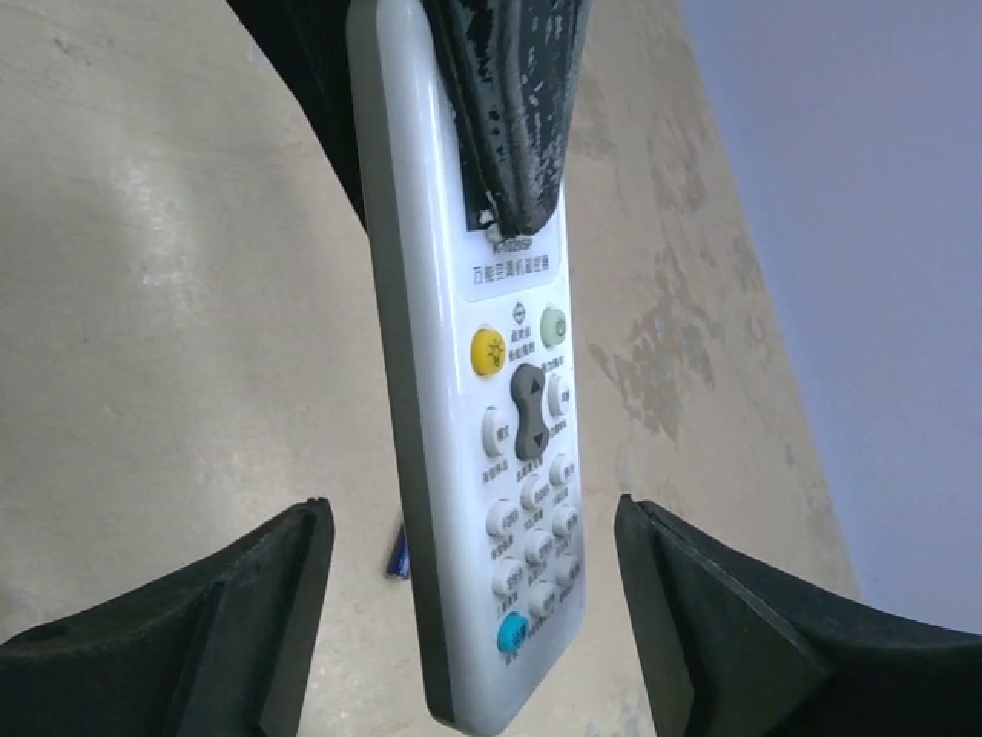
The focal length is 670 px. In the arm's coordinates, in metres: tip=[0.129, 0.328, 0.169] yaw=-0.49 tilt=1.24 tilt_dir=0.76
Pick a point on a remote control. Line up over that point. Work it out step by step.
Remote control: pixel (473, 287)
Going straight down, the gripper lands at: (474, 495)
Gap right in the picture ≈ -0.033 m
Gap up in the picture ≈ 0.028 m
Picture right, in the arm's axes = (cos(yaw), sin(yaw)) = (cos(-0.49), sin(-0.49)) = (0.882, -0.471)
Picture up, in the arm's axes = (-sin(yaw), cos(yaw)) = (0.471, 0.882)
Move = gap right * picture right + gap up * picture up = -0.033 * (0.882, -0.471) + 0.028 * (0.471, 0.882) = (-0.016, 0.040) m
New position = tip + move = (0.129, 0.328) + (-0.016, 0.040) = (0.113, 0.368) m
Length of the move = sqrt((-0.016)^2 + 0.040^2) = 0.043 m
Lined up already (within 0.02 m)? 0.043 >= 0.02, so no
